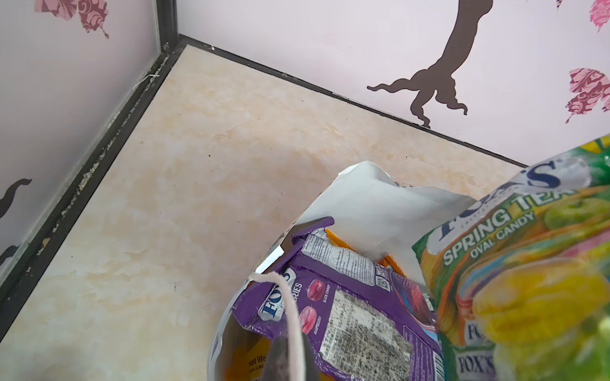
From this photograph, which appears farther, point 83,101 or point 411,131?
point 411,131

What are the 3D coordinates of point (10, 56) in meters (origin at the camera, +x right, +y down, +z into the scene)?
(-0.313, -0.133, 0.278)

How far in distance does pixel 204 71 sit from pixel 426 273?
0.543m

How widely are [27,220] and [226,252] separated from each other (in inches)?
10.73

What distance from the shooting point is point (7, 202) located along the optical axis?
32.1 centimetres

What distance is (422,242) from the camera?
213mm

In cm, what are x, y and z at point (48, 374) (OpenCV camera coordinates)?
(-26.6, 17.9, 27.2)

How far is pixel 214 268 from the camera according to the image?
380mm

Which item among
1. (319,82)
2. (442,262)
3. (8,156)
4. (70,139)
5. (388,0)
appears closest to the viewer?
(442,262)

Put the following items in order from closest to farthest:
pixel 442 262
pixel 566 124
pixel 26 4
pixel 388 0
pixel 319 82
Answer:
pixel 442 262 → pixel 26 4 → pixel 388 0 → pixel 319 82 → pixel 566 124

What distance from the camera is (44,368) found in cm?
27.4

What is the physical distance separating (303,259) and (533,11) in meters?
0.644

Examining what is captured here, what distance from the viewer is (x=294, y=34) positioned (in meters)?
0.601

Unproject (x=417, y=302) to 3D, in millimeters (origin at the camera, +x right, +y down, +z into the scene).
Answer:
(89, 84, 230)

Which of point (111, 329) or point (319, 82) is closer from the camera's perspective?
point (111, 329)

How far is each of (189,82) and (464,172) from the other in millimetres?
622

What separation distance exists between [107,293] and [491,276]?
0.384 metres

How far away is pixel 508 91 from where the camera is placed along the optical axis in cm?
67.0

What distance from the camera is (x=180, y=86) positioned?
52.3 centimetres

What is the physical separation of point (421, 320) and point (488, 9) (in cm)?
58.2

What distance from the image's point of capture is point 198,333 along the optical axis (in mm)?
336

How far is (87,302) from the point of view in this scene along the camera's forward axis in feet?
1.028

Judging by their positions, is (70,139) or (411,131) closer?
(70,139)
